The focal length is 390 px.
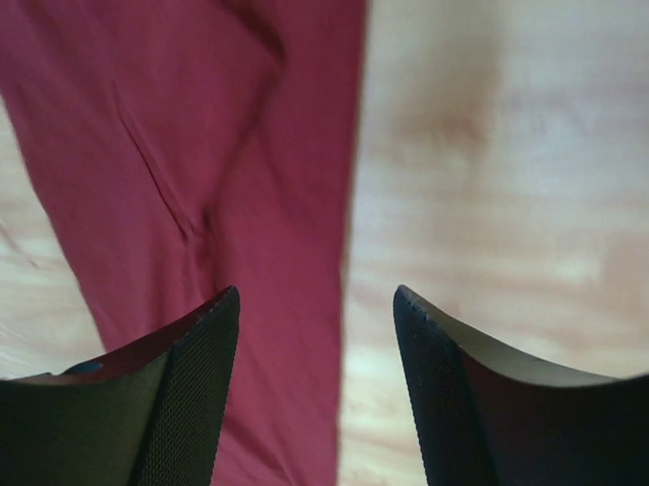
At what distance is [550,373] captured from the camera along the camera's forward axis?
67 mm

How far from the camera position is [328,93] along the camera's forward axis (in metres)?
0.186

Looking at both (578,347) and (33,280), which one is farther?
(33,280)

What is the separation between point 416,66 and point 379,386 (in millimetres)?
205

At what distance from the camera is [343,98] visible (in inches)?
7.29

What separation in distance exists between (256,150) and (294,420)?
22.6cm

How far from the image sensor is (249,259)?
25.2 centimetres

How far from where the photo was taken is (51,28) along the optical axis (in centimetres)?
22.0

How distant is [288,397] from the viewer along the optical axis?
30.9 cm

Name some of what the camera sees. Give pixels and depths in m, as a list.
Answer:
- maroon t-shirt (204,152): 0.223 m

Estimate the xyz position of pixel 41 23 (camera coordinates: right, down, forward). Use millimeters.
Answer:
(-158, -124, 220)

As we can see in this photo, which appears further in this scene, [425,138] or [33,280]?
[33,280]

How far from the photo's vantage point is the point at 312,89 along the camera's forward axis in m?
0.187

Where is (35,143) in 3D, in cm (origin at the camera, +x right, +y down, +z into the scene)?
(-19.7, -6.8, 26.9)

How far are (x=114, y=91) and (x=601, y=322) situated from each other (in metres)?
0.294

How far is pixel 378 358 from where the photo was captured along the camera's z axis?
0.856 feet

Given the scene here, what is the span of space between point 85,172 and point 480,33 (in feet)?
0.828

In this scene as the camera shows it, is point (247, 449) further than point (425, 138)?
Yes
